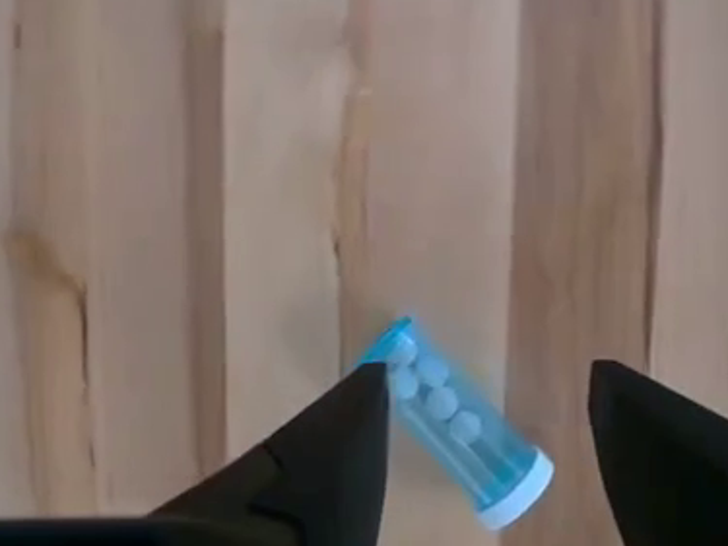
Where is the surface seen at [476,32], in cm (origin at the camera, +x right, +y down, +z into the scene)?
(3.4, -7.2, 18.5)

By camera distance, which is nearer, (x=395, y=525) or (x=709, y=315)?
(x=709, y=315)

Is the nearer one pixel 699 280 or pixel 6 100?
pixel 699 280

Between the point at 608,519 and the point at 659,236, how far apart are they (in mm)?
92

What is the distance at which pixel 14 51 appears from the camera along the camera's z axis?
0.682 ft

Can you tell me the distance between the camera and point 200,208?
20.4cm

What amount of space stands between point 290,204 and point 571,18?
0.332 ft

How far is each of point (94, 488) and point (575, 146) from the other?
0.19 m

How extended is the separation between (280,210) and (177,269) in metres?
0.04

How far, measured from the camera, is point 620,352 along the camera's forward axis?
187 millimetres

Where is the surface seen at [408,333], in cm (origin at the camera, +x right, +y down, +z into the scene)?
(1.4, 1.9, 19.7)

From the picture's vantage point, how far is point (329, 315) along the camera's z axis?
0.659 feet

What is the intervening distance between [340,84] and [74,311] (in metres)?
0.11

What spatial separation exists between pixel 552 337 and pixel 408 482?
66 millimetres

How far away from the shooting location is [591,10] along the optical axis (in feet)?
0.59

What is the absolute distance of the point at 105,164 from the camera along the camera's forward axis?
0.21 m

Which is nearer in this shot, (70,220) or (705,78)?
(705,78)

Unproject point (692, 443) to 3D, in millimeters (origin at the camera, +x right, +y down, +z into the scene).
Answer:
(38, 20, 69)

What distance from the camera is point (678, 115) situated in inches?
6.99

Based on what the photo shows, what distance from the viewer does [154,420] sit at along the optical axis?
21.4cm

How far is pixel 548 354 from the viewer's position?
19.1 centimetres
